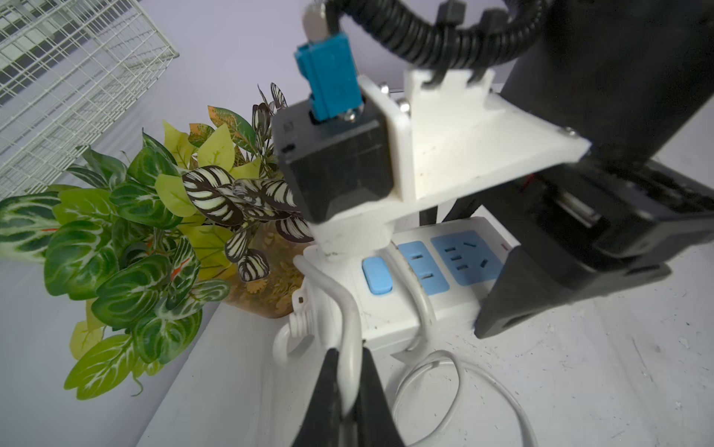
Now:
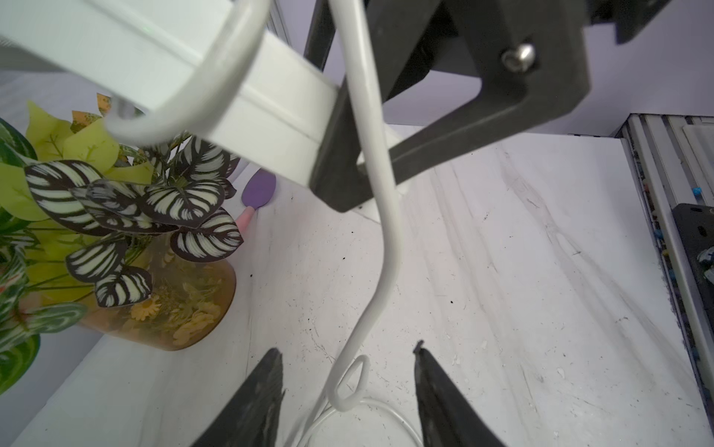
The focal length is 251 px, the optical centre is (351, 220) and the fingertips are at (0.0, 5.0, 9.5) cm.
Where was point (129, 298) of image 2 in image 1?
[258, 274]
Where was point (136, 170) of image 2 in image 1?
[246, 168]
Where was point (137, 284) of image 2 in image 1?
[258, 263]
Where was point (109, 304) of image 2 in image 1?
[247, 279]
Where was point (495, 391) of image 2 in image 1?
[599, 359]
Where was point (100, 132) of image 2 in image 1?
[221, 140]
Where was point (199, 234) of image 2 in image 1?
[296, 218]
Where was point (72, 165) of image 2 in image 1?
[209, 169]
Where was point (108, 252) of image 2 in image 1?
[243, 238]
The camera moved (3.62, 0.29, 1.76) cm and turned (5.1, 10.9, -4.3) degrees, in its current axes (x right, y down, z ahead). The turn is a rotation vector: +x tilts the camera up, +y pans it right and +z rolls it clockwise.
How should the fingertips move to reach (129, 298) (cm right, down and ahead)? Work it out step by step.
Same point in image 1: (258, 274)
Lens distortion: small
With the camera's turn undone = (258, 274) rotated by (-5.1, -10.9, 4.3) degrees = (190, 295)
Disparity in x = 190 - 129 = 61 px
Pixels from centre = 190 - 351 = -161 px
Depth = (focal length · move right - pixels from centre · move ahead) / disparity = (251 · 3.62 - (-161) · 1.76) / 61 = (908.62 - (-283.36)) / 61 = 1191.98 / 61 = 19.5 cm
Right of the camera ≈ -17.2 cm
Down from the camera ≈ 5.7 cm
Offset = (right, down, depth) - fingertips = (-17.2, 5.7, 19.5) - (0.0, 5.0, 9.5) = (-17.2, 0.7, 10.0) cm
Is that point where the fingertips would close? no
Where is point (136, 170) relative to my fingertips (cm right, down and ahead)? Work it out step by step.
Same point in image 1: (246, 168)
Lens distortion: small
With the camera's turn undone = (246, 168) rotated by (-5.1, -10.9, 4.3) degrees = (191, 177)
Disparity in x = 191 - 136 = 55 px
Pixels from centre = 191 - 351 = -160 px
Depth = (focal length · move right - pixels from centre · move ahead) / disparity = (251 · 3.62 - (-160) · 1.76) / 55 = (908.62 - (-281.6)) / 55 = 1190.22 / 55 = 21.6 cm
Right of the camera ≈ -18.5 cm
Down from the camera ≈ -4.0 cm
Offset = (right, down, depth) - fingertips = (-18.5, -4.0, 21.6) - (0.0, 5.0, 9.5) = (-18.5, -9.0, 12.1) cm
Is that point where the fingertips would close? no
